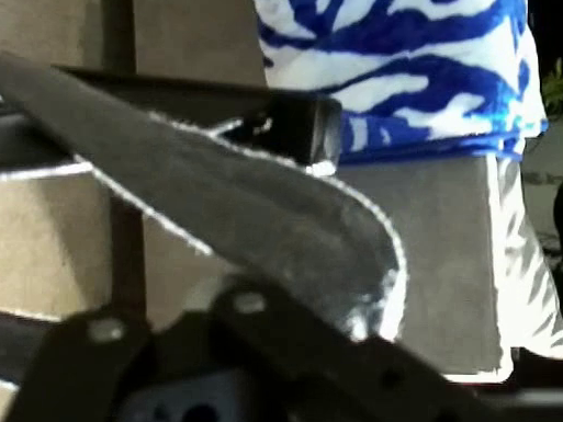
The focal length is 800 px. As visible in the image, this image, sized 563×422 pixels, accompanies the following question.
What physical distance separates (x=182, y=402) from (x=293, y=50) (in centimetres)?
111.2

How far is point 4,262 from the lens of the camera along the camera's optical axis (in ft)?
4.470

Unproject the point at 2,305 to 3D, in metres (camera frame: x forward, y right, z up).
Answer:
(1.360, -0.430, -0.144)

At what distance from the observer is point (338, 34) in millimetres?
1167

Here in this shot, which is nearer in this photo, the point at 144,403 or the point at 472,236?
the point at 144,403

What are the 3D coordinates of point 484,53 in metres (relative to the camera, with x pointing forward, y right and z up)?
(1.118, 0.291, 0.227)

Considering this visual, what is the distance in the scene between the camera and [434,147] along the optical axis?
3.696 ft

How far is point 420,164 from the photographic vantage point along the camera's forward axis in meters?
1.177

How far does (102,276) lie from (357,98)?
667 millimetres

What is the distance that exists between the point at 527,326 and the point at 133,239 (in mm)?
799

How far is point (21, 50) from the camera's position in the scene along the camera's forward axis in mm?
1400

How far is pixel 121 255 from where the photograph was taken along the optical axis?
5.288ft

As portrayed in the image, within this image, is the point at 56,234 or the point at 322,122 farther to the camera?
the point at 56,234

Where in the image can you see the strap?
(239, 200)

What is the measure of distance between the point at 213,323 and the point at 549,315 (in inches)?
47.86

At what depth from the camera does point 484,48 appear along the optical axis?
1.118 meters

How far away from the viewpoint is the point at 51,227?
145.5cm

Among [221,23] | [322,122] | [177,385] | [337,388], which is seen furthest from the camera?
[221,23]
